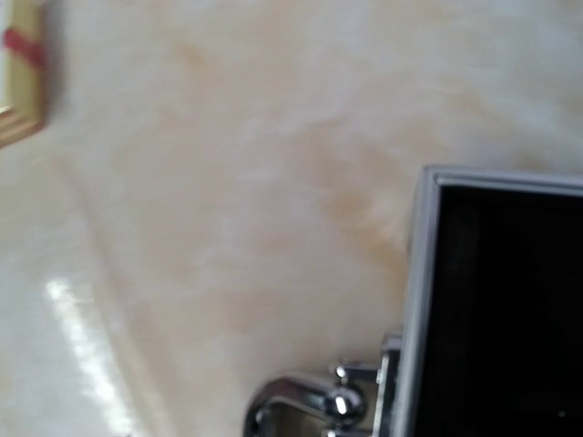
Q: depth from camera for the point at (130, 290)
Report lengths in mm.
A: Somewhere near 143 mm.
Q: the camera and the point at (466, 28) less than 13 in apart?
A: yes
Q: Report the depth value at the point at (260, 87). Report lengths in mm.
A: Estimated at 152 mm.
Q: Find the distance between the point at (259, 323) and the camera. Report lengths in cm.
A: About 13.3 cm.
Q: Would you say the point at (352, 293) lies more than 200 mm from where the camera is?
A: no
